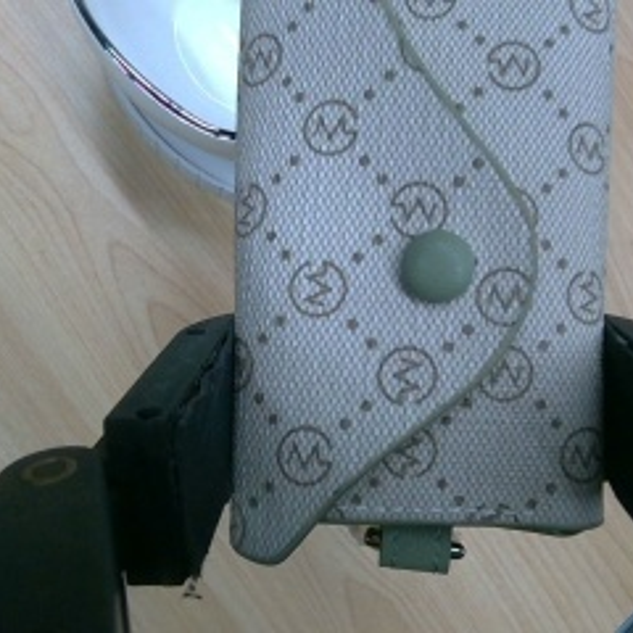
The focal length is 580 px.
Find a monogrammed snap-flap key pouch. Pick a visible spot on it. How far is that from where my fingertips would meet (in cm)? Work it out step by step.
Where the fingertips would meet: at (411, 349), depth ~ 11.2 cm
Monogrammed snap-flap key pouch: at (420, 265), depth ~ 8.2 cm
Forward = object depth - fingertip depth = 8.2 - 11.2 = -3.0 cm
Right of the fingertips ~ -0.1 cm
Down from the fingertips ~ -1.4 cm
Distance = sqrt(forward**2 + right**2 + down**2) = sqrt((-3.0)**2 + (-0.1)**2 + (-1.4)**2) = 3.3 cm
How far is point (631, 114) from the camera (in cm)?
31.4
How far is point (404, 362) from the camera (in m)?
0.08
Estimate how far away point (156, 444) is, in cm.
6.5
